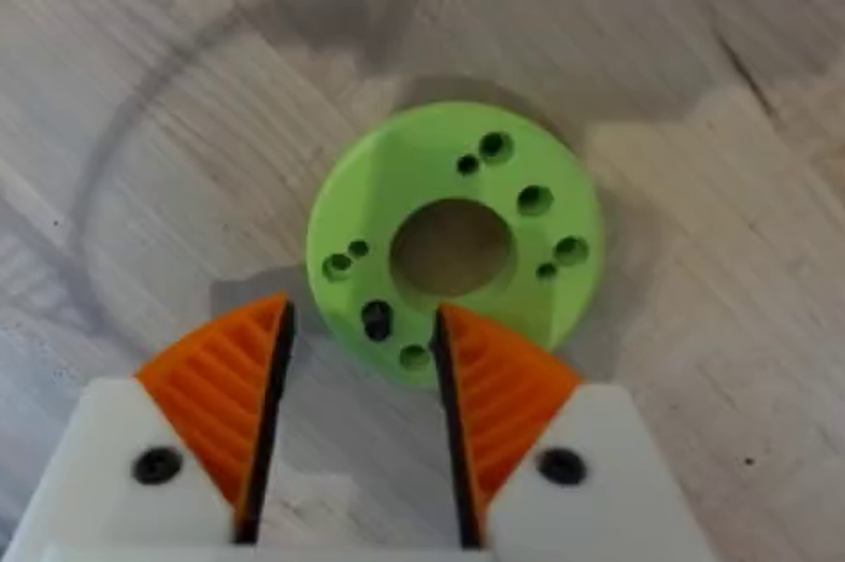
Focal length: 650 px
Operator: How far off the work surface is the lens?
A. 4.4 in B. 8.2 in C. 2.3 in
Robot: B
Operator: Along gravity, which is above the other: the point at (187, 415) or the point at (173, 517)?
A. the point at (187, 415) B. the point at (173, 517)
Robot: B
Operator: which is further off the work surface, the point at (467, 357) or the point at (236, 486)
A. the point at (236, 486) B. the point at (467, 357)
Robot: A
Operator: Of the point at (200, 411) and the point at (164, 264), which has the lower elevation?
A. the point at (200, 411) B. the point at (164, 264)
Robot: B
